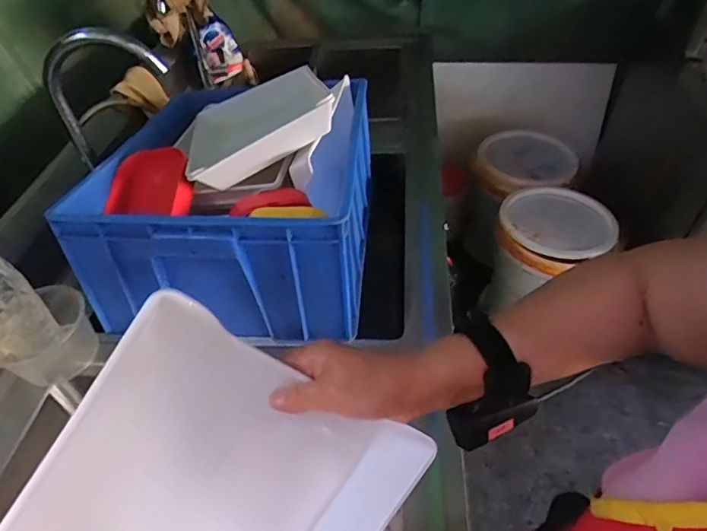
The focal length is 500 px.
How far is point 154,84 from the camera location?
1149mm

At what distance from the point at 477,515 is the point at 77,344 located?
1.075 meters

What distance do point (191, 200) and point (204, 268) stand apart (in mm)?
150

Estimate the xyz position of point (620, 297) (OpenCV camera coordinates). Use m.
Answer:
(0.196, 0.024, 0.366)

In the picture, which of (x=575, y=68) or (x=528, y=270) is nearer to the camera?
(x=528, y=270)

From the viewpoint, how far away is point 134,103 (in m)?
1.095

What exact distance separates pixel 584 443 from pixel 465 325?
1.392m

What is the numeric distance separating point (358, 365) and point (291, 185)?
1.545 ft

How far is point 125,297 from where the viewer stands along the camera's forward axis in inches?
28.49

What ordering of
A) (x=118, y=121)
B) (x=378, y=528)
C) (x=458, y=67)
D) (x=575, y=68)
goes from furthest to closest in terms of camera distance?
(x=575, y=68), (x=458, y=67), (x=118, y=121), (x=378, y=528)

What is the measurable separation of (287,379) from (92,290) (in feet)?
1.622

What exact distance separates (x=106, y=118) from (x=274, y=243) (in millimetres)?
642

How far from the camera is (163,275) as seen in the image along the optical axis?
0.688 metres

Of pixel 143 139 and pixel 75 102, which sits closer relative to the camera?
pixel 143 139

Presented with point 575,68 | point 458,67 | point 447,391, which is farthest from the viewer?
point 575,68

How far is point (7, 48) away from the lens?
1237mm

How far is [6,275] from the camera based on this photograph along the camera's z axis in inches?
25.79

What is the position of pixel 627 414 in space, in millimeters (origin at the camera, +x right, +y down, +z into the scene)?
(858, 468, 1562)

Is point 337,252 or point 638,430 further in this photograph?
point 638,430

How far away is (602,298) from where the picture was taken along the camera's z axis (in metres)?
0.372

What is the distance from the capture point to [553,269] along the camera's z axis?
1.507 m

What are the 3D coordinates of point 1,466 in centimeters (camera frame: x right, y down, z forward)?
(-47.2, 26.9, 66.8)

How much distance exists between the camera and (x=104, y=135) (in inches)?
40.73
